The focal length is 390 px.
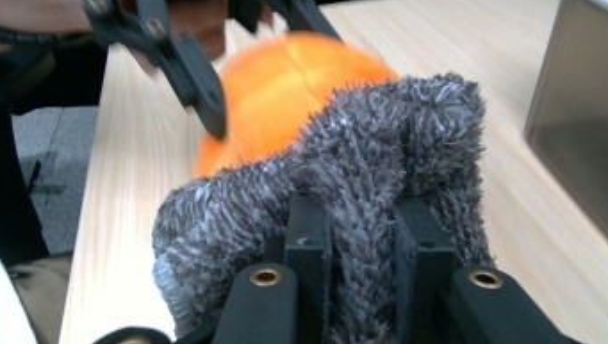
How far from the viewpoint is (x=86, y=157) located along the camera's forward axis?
1.374 m

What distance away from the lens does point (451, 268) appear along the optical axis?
0.068 metres

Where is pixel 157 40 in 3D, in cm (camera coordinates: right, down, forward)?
(-5.6, -5.1, 15.2)

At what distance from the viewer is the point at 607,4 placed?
19.5 centimetres

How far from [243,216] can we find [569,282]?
215 mm

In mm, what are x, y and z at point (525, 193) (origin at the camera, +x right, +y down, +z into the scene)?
(155, 15, 266)

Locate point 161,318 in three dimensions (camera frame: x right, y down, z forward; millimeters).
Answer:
(-79, 81, 212)

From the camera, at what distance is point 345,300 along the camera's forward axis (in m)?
0.076

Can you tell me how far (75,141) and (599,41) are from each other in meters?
1.593

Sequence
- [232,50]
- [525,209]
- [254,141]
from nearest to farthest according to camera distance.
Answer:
1. [254,141]
2. [525,209]
3. [232,50]

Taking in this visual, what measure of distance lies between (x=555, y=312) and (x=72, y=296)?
0.272 meters

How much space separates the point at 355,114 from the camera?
8.3 centimetres

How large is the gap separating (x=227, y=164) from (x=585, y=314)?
0.203m

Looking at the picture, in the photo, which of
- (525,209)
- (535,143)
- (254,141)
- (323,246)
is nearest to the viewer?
(323,246)

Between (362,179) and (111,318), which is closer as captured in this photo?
(362,179)

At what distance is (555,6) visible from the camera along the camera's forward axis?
1.673 ft

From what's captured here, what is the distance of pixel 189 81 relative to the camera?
150 mm

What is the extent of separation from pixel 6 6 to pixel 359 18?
1.200 feet

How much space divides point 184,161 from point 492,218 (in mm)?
231

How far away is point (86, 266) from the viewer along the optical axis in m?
0.240

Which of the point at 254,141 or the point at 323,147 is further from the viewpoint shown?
the point at 254,141

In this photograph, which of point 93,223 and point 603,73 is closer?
point 603,73

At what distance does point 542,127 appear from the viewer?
0.282m
